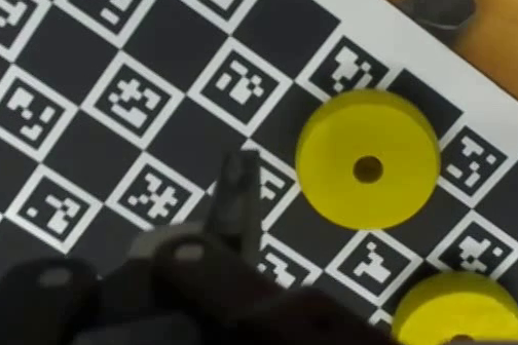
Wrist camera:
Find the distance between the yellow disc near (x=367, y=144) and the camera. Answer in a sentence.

Measured from the camera, the yellow disc near (x=367, y=144) is 18.9 centimeters away.

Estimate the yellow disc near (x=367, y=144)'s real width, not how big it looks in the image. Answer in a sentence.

The physical width of the yellow disc near (x=367, y=144) comes out to 3.6 centimeters.

